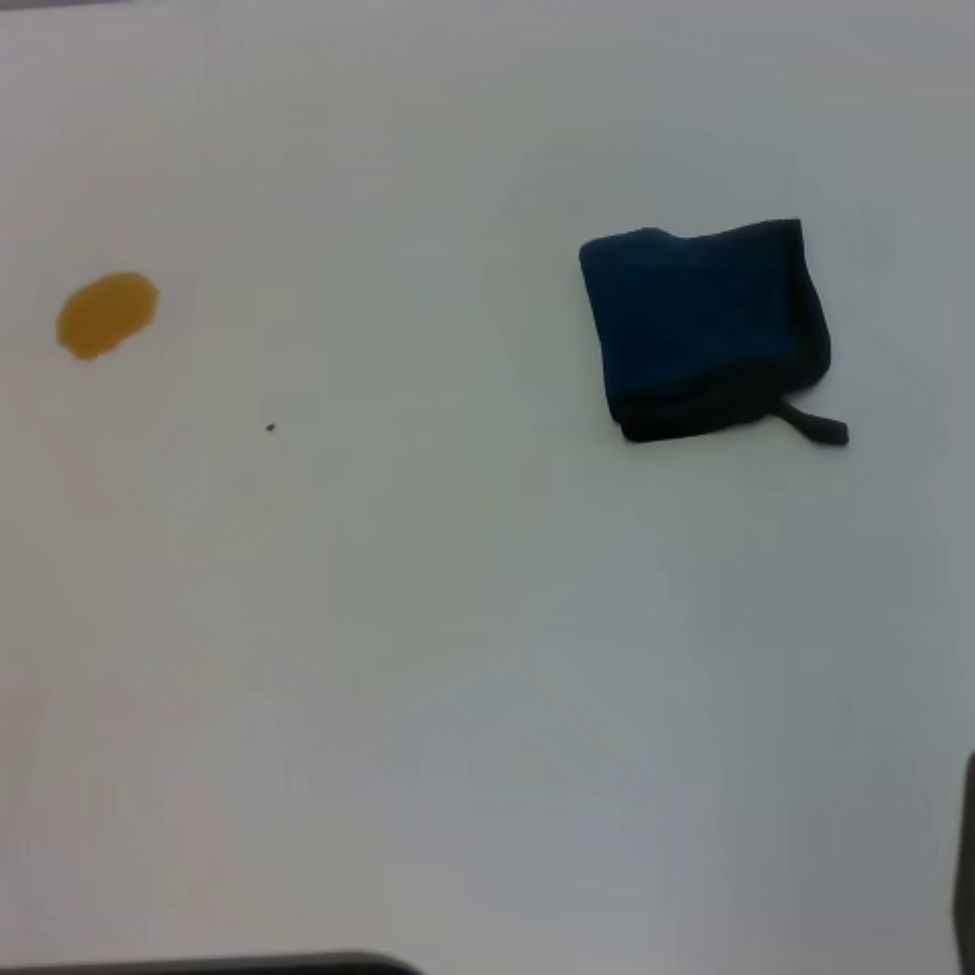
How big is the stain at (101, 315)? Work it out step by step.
Real size ≈ 5.2 cm
Opposite edges: (61, 344), (149, 282)
Size in the image = √((149 - 61)² + (344 - 282)²) = 108 px
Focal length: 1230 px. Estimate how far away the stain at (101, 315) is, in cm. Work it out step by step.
Depth = focal length · real size / size in the image = 1230 · 5.2 / 108 = 59.2 cm
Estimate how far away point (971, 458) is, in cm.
55.1
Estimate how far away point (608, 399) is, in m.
0.574
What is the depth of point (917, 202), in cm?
63.2
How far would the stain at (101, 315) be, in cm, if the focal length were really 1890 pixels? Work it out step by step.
Depth = focal length · real size / size in the image = 1890 · 5.2 / 108 = 91.0 cm
